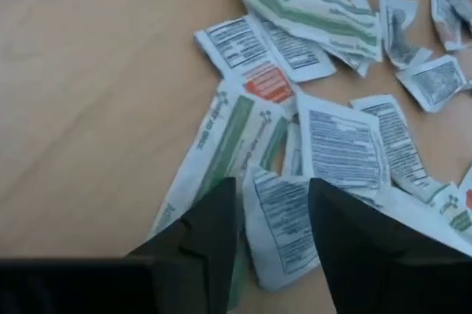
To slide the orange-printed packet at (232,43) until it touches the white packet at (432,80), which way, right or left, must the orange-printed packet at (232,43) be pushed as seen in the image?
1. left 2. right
2.
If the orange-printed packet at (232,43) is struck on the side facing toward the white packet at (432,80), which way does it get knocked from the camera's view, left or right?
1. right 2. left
2.
